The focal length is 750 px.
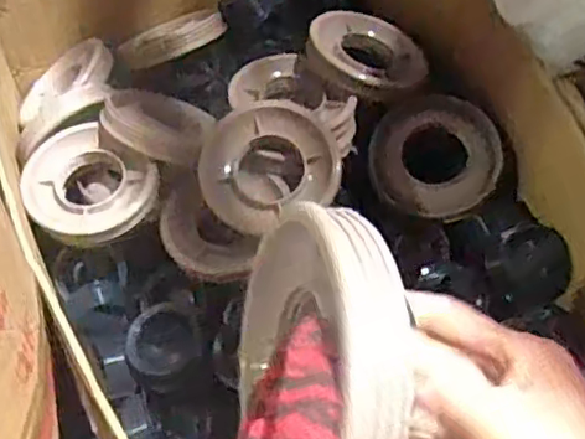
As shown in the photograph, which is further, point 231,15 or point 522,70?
point 231,15

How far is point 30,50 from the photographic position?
0.812 m

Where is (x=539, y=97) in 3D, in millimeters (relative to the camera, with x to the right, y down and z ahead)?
(215, -107, 668)

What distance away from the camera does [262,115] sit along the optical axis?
69.6 centimetres

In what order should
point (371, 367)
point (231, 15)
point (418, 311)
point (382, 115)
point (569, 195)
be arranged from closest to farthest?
point (371, 367), point (418, 311), point (569, 195), point (382, 115), point (231, 15)

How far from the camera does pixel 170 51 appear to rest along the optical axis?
2.717 ft

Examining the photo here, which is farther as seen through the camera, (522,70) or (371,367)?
(522,70)

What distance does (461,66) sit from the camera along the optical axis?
0.789 m

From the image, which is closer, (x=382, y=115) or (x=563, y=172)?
(x=563, y=172)

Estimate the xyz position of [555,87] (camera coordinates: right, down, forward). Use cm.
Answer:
(22.1, -11.1, 64.4)

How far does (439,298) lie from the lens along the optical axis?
324 millimetres

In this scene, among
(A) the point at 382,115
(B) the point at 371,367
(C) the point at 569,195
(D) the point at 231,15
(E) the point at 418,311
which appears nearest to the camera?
(B) the point at 371,367

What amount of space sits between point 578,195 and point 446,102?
6.41 inches

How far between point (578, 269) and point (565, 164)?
0.308ft

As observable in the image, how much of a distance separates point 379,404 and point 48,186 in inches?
20.80

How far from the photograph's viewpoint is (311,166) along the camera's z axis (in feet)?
2.249

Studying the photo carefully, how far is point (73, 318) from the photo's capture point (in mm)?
700

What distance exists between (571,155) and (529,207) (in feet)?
0.334

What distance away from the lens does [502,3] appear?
66.2cm

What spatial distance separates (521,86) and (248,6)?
33.6 cm

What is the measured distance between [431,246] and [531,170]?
0.389 ft

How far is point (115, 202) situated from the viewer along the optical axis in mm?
694

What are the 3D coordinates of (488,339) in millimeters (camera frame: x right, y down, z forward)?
(78, 48, 305)
